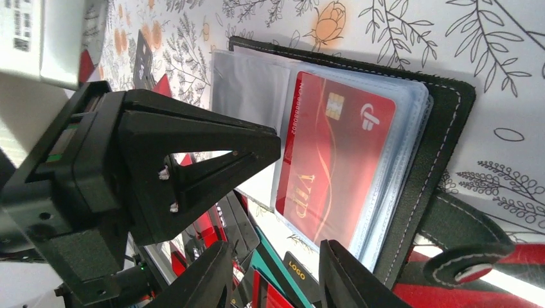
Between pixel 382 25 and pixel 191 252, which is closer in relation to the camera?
pixel 382 25

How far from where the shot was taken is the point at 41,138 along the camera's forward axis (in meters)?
0.109

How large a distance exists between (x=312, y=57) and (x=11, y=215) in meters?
0.136

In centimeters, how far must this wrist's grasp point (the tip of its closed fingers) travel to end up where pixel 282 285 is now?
12.1

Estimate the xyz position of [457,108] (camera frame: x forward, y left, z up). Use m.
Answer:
(0.095, -0.064, 0.017)

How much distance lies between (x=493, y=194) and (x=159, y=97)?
5.86 inches

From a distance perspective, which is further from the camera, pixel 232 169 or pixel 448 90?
pixel 232 169

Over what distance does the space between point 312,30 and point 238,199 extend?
140 millimetres

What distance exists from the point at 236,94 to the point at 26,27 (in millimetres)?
112

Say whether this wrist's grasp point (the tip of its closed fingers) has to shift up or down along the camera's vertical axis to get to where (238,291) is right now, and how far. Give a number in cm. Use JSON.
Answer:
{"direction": "down", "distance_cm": 9.2}

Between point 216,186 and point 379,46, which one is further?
point 216,186

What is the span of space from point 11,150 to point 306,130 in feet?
0.402

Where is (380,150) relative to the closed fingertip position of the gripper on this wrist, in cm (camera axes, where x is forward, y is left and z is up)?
(1.5, -4.1, 3.6)

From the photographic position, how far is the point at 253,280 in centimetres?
22.9

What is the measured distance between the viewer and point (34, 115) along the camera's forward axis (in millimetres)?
110

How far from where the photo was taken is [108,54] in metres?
0.508

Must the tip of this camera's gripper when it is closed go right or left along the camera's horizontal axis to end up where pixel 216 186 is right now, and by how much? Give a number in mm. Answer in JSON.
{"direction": "left", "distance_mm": 33}

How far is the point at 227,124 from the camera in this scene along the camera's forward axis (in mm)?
143

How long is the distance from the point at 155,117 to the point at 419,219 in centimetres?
12.0

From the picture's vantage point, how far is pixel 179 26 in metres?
0.261

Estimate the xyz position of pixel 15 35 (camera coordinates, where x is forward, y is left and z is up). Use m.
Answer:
(0.082, 0.077, 0.036)

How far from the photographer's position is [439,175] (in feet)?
0.335

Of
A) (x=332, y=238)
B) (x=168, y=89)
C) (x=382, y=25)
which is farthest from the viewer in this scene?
(x=168, y=89)

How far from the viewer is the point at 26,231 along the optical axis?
8.7 centimetres

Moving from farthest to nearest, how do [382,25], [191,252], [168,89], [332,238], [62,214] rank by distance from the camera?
1. [191,252]
2. [168,89]
3. [332,238]
4. [382,25]
5. [62,214]

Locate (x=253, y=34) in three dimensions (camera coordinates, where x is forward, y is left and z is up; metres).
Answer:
(0.180, 0.013, 0.079)

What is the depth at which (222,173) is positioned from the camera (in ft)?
0.504
